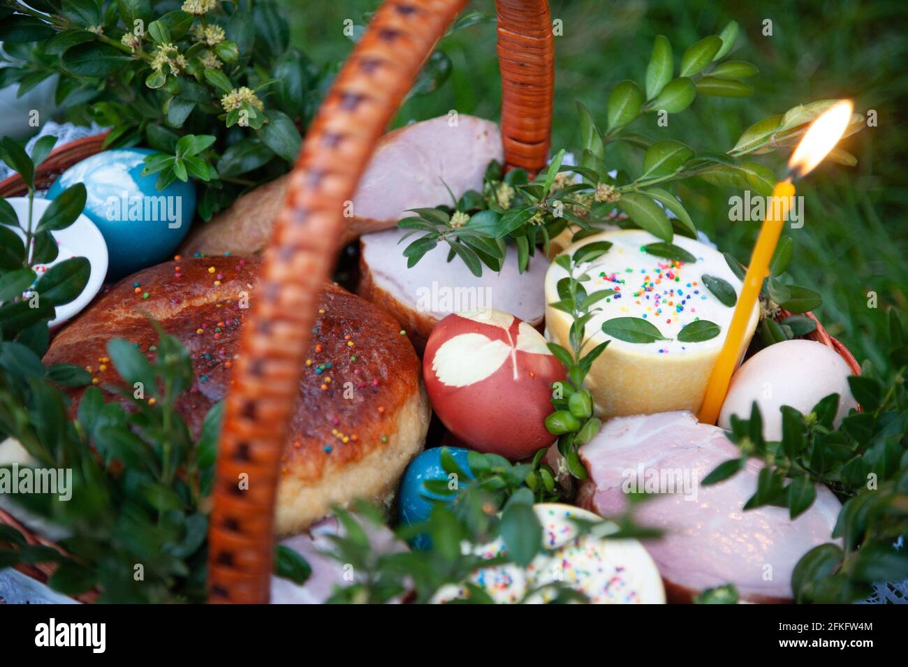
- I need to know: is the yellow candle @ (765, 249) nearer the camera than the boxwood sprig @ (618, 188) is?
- Yes.
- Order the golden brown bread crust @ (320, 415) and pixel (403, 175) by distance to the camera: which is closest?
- The golden brown bread crust @ (320, 415).
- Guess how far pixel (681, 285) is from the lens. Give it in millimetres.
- 431 mm.
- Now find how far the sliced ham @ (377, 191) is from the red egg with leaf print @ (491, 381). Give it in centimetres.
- 10.8 cm.
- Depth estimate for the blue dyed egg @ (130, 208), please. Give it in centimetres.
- 45.5 cm.
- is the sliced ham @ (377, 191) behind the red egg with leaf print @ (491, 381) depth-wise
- Yes.
